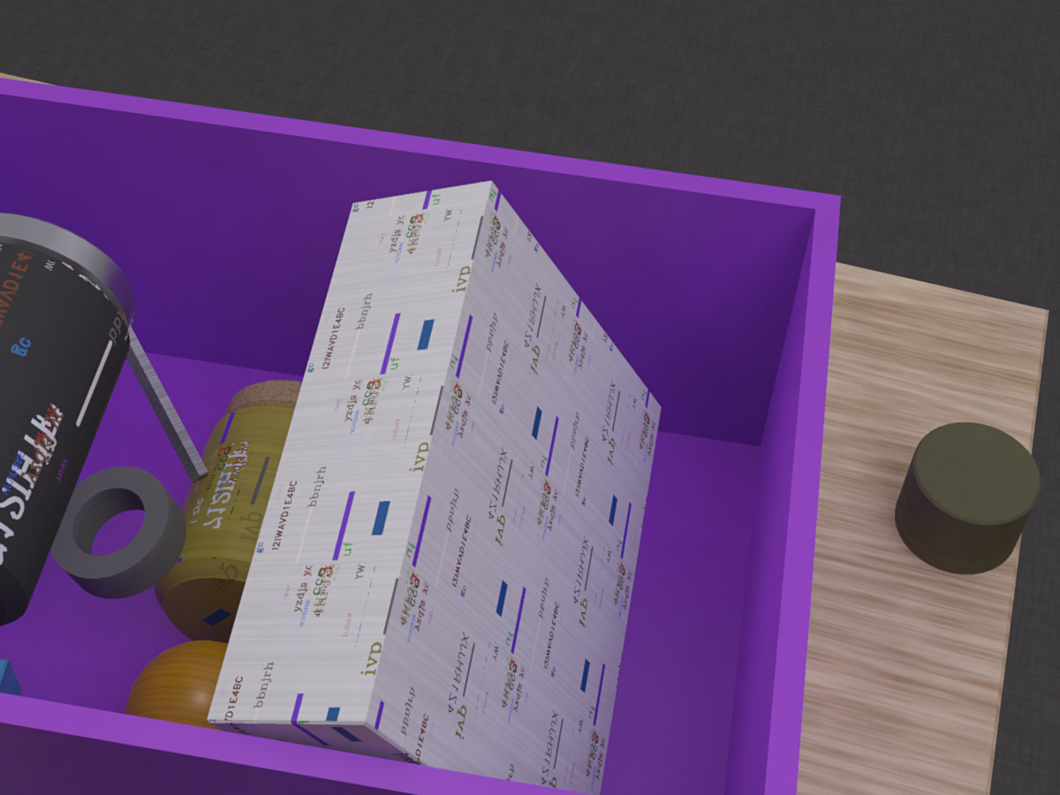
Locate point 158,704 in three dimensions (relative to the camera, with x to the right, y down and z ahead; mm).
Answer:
(-148, 123, 657)

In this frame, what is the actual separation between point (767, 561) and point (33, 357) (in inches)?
11.65

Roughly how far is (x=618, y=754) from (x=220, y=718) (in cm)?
23.6

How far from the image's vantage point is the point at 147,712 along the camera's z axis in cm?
66.0

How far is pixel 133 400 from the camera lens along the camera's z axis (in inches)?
32.71

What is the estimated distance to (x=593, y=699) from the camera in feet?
2.127

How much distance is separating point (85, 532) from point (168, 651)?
0.064 m

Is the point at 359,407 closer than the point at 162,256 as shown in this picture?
Yes

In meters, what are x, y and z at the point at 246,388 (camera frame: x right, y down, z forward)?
(-0.129, -0.004, 0.751)

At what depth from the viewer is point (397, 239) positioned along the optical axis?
2.017 ft

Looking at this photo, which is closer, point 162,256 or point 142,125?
point 142,125

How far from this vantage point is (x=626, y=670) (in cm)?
74.3

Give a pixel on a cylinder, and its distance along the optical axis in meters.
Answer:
[966, 497], 0.759 meters

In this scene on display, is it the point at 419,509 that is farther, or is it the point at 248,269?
the point at 248,269

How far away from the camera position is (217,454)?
0.723 m

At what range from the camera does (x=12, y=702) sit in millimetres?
540

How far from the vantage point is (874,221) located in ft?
5.839

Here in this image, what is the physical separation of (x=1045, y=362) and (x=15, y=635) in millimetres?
1195
